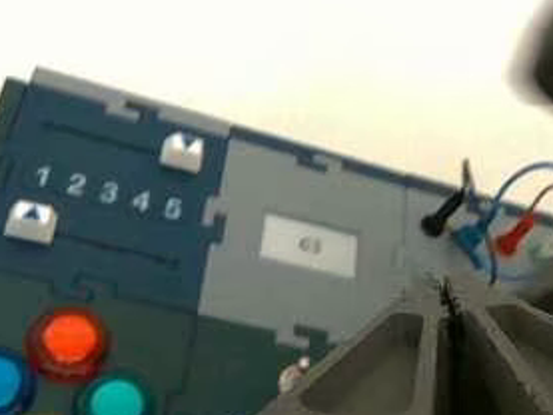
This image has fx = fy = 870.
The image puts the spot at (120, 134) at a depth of 428 mm.
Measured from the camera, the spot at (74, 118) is 424 mm away.
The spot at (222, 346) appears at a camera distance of 391 mm.
